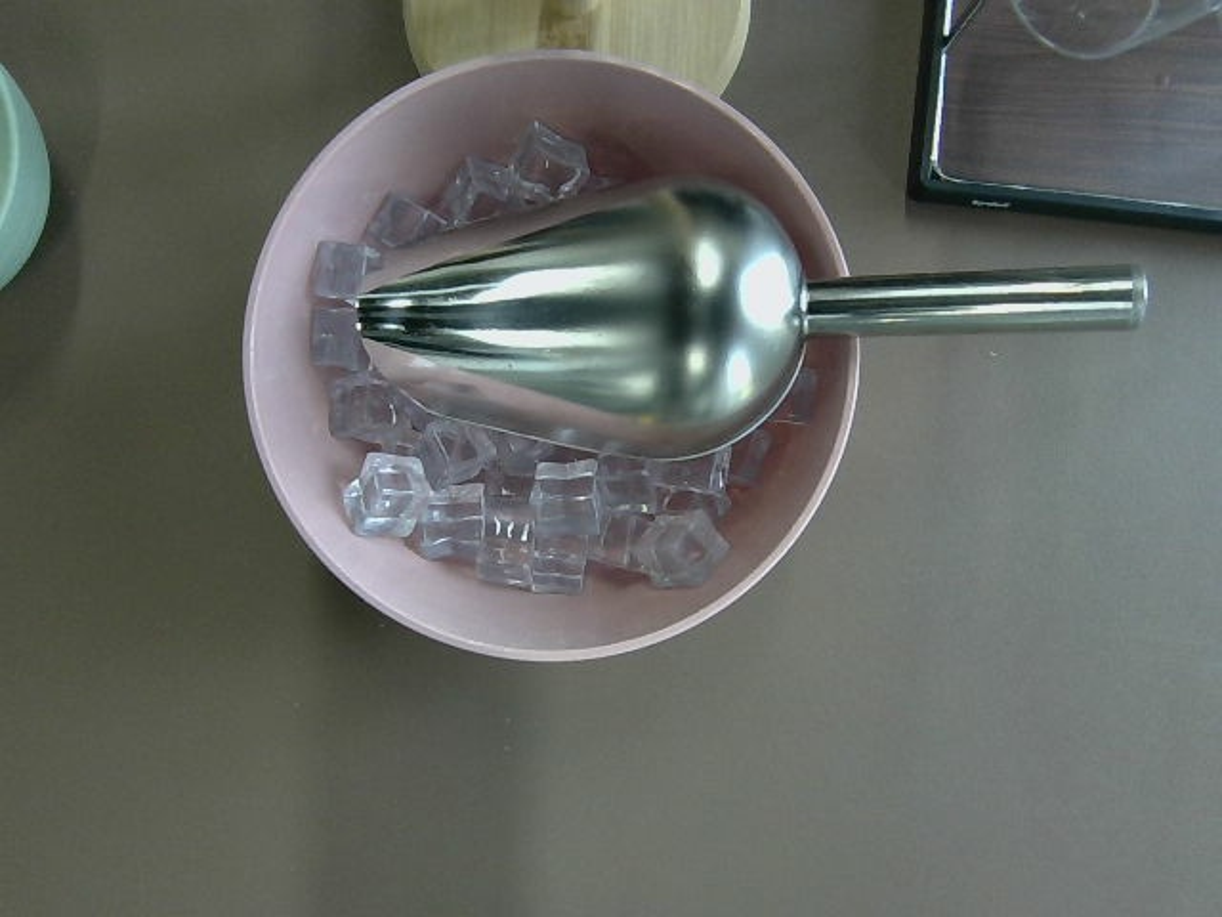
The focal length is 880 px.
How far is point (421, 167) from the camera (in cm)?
32.3
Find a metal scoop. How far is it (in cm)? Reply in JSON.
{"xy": [638, 325], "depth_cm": 27.3}
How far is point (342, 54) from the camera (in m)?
0.391
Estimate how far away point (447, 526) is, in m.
0.328
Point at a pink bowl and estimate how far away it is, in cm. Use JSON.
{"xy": [646, 125], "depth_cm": 31.1}
